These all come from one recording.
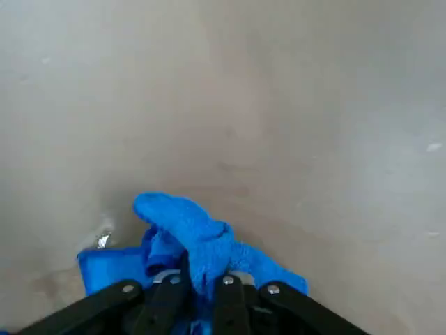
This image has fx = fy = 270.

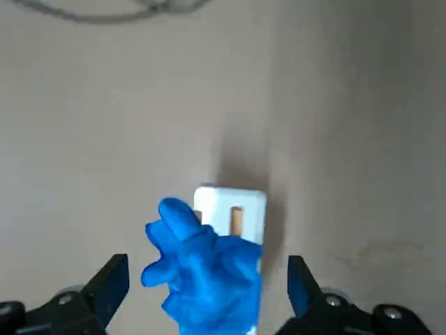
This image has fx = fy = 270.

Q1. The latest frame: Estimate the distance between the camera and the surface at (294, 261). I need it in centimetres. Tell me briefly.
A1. Roughly 13 cm from the viewpoint.

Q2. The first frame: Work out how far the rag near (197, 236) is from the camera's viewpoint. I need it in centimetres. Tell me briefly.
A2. Maybe 12 cm.

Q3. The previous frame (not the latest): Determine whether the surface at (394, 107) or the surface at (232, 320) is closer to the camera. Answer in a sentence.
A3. The surface at (232, 320) is nearer.

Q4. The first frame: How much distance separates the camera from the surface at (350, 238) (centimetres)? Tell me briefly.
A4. Approximately 20 cm.

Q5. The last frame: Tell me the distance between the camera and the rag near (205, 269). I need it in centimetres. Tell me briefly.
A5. Approximately 25 cm.

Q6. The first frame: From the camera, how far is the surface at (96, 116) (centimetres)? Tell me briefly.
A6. Somewhere near 18 cm.

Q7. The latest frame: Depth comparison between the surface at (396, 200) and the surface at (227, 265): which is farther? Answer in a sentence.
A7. The surface at (396, 200) is further away.

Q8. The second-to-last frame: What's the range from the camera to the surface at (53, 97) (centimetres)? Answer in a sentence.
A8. The surface at (53, 97) sits about 18 cm away.

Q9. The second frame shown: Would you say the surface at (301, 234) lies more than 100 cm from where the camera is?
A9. no

